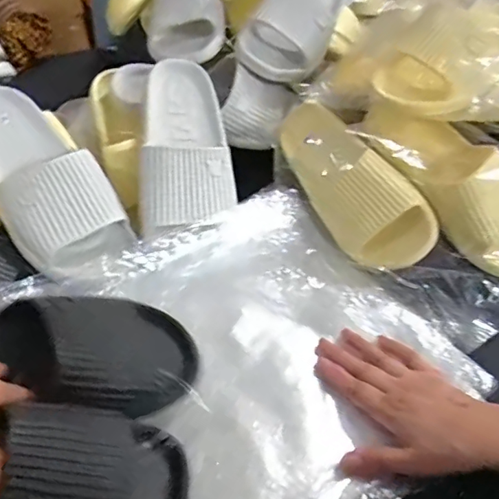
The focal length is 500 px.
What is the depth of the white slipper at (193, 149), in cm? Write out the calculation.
Edge pixels: (184, 60), (184, 225)
Actual size parallel to the image plane ~ 18.9 cm
Size in pixels = 225 - 60 = 165 px
Distance = focal length * actual size / size in pixels = 500 * 18.9 / 165 = 57.3 cm
